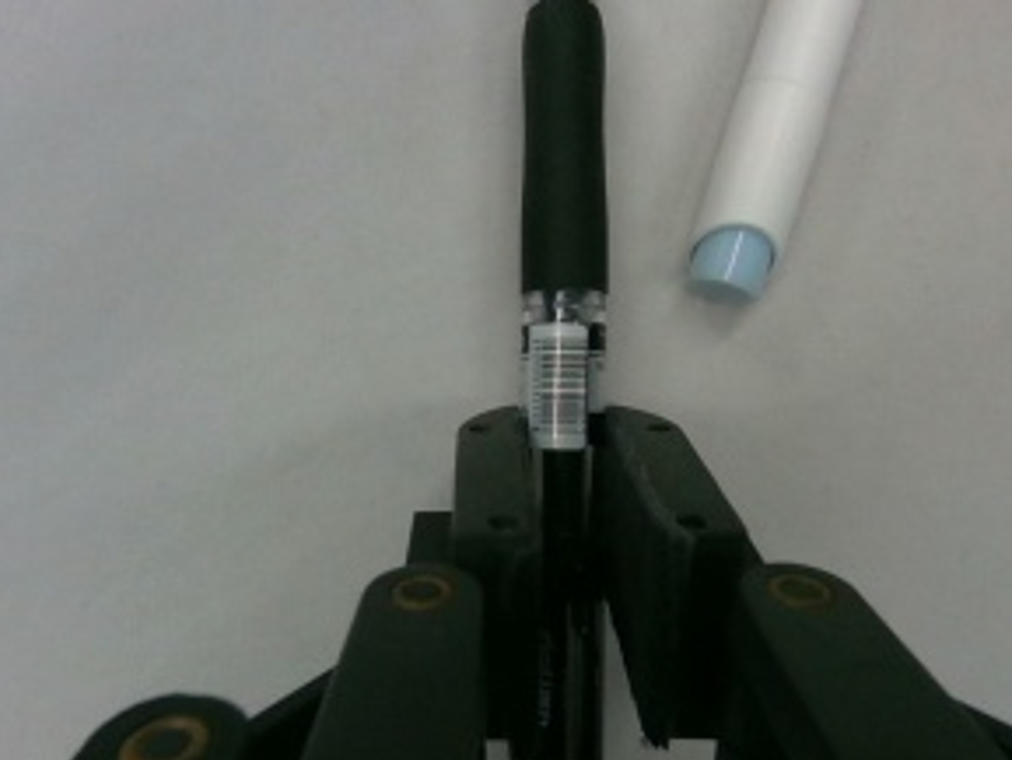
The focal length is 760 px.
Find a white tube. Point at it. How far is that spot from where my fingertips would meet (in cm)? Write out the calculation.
Where the fingertips would meet: pixel (569, 464), depth ~ 11.2 cm
White tube: pixel (775, 120), depth ~ 10.2 cm
Forward = object depth - fingertip depth = 10.2 - 11.2 = -1.0 cm
Right of the fingertips ~ 2.7 cm
Down from the fingertips ~ -4.7 cm
Straight-line distance = sqrt(forward**2 + right**2 + down**2) = sqrt((-1.0)**2 + 2.7**2 + (-4.7)**2) = 5.5 cm
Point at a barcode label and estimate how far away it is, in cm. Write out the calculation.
Position in the image: (558, 355)
Opposite edges: (558, 323), (558, 446)
Size in the image = 446 - 323 = 123 px
Physical size ~ 1.4 cm
Distance = focal length * physical size / size in the image = 760 * 1.4 / 123 = 8.7 cm
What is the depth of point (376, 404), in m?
0.111
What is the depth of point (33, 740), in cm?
10.8
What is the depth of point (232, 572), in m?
0.110
